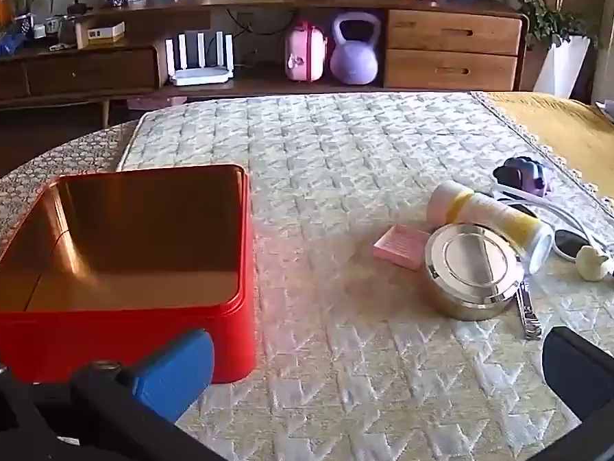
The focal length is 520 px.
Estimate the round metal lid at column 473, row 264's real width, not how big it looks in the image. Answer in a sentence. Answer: The real width of the round metal lid at column 473, row 264 is roughly 7 centimetres.
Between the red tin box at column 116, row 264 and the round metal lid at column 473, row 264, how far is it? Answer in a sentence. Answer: The straight-line distance between the round metal lid at column 473, row 264 and the red tin box at column 116, row 264 is 29 centimetres.
